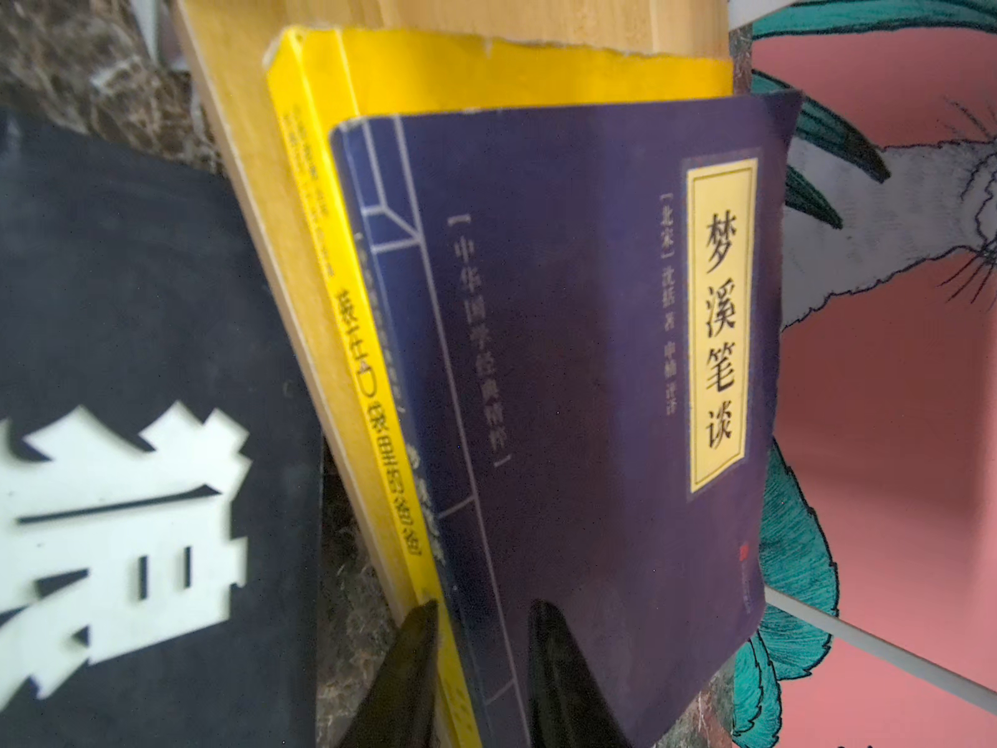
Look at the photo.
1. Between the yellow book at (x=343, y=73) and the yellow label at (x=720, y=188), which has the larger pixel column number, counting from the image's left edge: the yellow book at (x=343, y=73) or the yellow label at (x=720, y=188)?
the yellow label
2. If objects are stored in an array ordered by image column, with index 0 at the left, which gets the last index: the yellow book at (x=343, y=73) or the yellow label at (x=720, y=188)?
the yellow label
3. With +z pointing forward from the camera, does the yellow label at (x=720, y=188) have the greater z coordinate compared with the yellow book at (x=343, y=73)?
yes
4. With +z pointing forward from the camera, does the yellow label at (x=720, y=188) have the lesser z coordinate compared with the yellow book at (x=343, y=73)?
no
